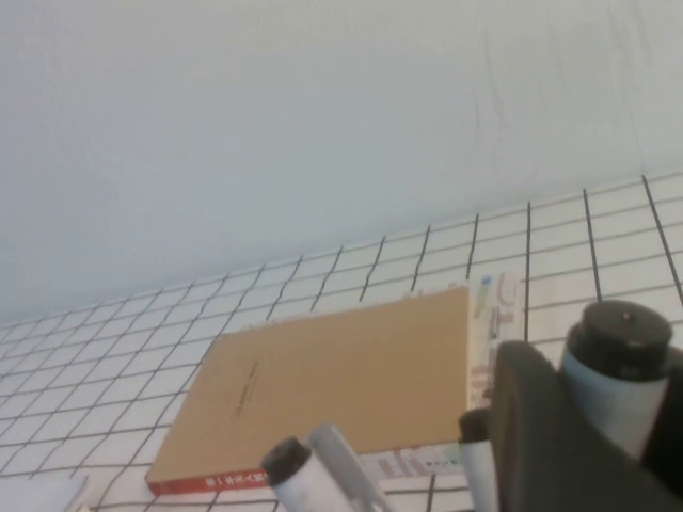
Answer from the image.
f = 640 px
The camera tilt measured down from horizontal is 23°.
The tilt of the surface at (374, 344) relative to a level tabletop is 1°.
